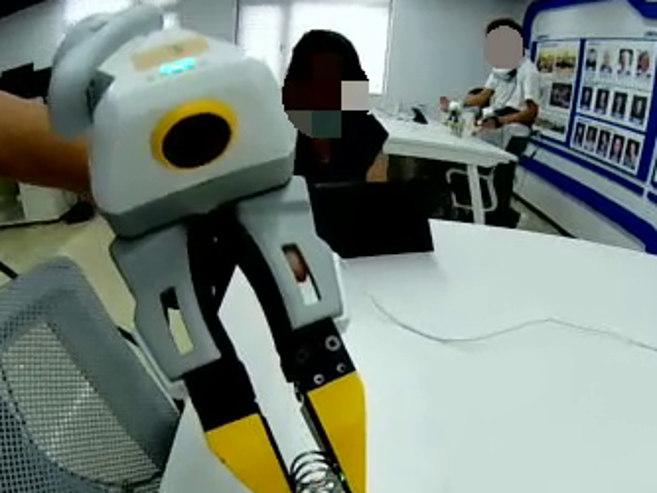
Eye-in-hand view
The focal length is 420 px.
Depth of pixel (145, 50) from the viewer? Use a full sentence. From the viewpoint of this photo, pixel (145, 50) is 4.8 inches away.
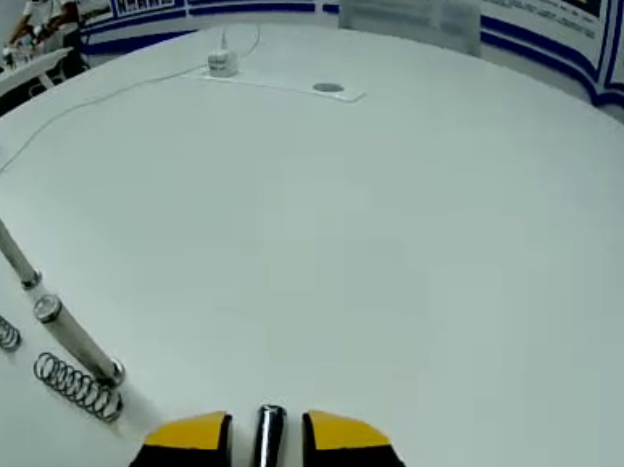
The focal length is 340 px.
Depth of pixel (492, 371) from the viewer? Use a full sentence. From the viewpoint of this photo, pixel (492, 371) is 5.5 inches away.
